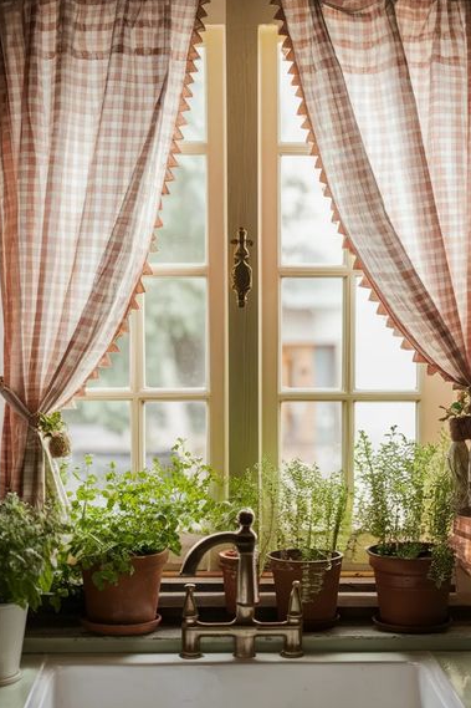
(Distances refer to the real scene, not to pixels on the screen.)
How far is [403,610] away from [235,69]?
146cm

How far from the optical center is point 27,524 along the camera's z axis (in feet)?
7.74

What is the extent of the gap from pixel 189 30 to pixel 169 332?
2.65 ft

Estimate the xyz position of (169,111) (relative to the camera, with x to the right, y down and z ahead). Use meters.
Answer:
(-0.17, -0.61, 2.61)

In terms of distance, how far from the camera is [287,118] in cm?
286

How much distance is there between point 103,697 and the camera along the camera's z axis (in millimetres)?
2446

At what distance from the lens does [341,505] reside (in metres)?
2.63

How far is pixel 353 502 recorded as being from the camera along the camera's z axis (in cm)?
286

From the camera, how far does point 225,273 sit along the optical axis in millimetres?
2844

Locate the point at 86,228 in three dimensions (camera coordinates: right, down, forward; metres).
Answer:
(-0.37, -0.31, 2.59)

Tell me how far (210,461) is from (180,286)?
0.49m

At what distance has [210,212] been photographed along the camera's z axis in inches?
112

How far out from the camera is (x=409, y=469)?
2.61 metres

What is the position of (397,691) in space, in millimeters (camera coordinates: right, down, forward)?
(380, 793, 2458)

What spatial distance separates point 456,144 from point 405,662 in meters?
1.28

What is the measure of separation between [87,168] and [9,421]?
0.67 metres

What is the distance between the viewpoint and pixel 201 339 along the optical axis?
288 centimetres

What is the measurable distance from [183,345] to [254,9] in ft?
3.02
